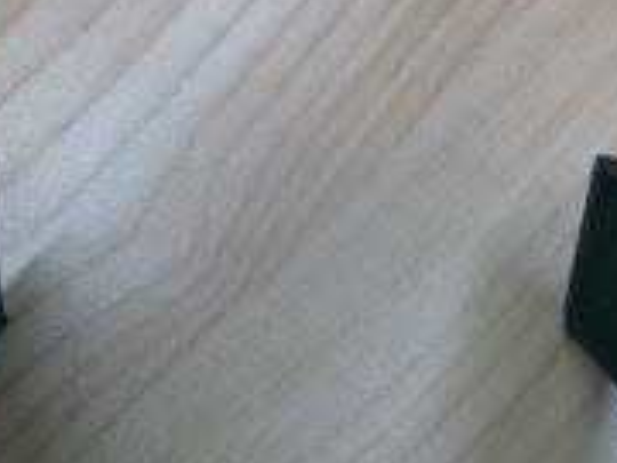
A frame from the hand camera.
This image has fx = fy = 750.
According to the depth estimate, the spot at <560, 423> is 0.101m from the camera.
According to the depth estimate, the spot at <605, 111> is 0.122m from the camera.
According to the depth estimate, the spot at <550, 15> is 0.128m from the camera.
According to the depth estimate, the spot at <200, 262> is 0.104m from the camera.
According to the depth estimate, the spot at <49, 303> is 0.099m from the camera.
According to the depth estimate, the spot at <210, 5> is 0.122m from the camera.
